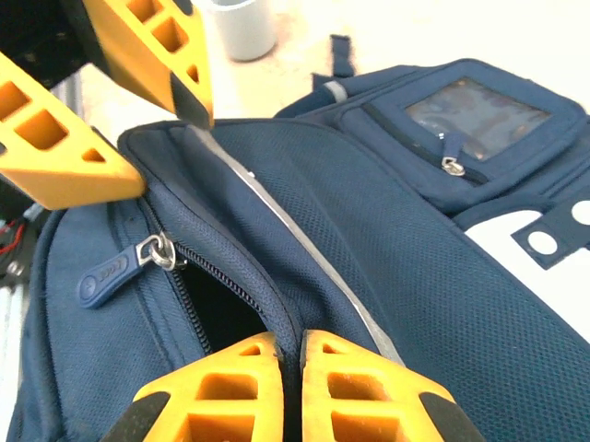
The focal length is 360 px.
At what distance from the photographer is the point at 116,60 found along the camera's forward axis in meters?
0.124

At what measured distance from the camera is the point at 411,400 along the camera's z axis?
2.40 inches

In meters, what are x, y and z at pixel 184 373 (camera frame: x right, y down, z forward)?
(-0.022, 0.030, 0.070)

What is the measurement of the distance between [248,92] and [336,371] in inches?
16.62

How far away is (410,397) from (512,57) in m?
0.437

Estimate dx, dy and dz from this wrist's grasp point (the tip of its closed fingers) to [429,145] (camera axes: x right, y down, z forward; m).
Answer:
(0.087, -0.085, 0.146)

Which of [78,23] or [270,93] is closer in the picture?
[78,23]

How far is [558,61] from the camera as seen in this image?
0.369 m

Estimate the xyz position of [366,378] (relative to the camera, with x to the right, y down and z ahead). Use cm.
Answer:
(1.4, 3.2, 7.2)

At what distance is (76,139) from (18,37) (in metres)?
0.055

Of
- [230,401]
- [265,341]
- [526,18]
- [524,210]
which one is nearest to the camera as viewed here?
[230,401]

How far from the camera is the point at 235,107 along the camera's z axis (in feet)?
1.421

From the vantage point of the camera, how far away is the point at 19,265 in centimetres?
33.9

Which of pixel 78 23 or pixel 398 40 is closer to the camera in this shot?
pixel 78 23

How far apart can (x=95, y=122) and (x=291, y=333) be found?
486 mm

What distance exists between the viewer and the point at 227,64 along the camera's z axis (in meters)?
0.481

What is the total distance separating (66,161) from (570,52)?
47.0 cm

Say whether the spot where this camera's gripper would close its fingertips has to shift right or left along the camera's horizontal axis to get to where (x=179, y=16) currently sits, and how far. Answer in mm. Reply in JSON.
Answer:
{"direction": "left", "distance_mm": 41}

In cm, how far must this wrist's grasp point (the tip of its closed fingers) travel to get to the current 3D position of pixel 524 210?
17.3

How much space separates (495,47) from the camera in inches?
15.66

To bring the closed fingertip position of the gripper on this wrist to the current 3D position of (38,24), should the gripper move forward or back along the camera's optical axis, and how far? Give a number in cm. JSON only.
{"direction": "forward", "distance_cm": 2.9}

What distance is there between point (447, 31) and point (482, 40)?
0.138 ft

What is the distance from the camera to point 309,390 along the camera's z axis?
6.4cm

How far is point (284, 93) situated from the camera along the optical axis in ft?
1.413

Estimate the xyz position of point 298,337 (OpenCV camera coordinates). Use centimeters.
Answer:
(0.0, 2.8, 8.4)

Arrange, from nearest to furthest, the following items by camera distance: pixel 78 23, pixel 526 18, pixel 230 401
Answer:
pixel 230 401
pixel 78 23
pixel 526 18

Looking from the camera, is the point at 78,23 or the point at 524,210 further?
the point at 524,210
